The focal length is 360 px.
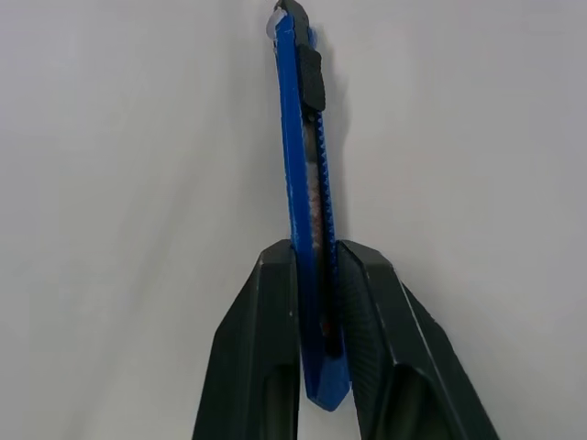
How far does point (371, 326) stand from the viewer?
6.7cm

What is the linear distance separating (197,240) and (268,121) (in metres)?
0.042

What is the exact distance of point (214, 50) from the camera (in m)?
0.115

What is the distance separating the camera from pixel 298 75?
0.100 meters

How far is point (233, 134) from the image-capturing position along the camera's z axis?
111 mm

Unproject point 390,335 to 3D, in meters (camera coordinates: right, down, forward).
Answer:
(0.017, 0.020, 0.062)

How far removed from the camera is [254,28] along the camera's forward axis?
0.381ft

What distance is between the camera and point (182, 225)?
4.20 inches

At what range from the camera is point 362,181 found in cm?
10.6

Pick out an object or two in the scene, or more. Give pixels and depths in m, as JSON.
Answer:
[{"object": "blue cutter", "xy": [304, 165], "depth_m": 0.096}]

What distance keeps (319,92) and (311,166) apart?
0.022m

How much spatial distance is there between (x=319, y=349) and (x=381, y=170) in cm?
5.3

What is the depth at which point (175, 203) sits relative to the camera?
0.108 m

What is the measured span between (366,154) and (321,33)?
0.140 ft

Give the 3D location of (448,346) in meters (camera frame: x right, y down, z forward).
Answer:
(0.027, 0.022, 0.063)
